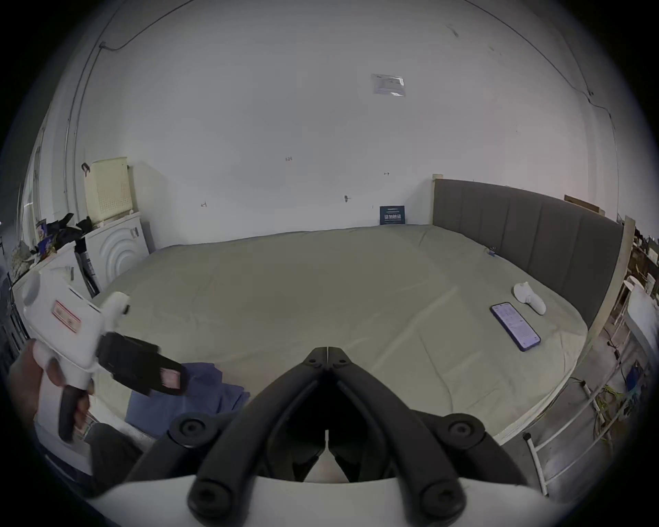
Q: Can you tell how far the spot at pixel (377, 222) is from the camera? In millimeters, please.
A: Looks like 1247 millimeters.
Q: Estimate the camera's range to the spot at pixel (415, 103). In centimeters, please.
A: Roughly 91.6 centimeters.
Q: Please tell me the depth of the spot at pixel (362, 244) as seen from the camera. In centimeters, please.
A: About 87.8 centimeters from the camera.
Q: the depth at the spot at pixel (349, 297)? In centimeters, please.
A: 50.9 centimeters.
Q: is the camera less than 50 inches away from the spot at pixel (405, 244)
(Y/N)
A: Y
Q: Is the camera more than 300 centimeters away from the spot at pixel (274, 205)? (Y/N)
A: N
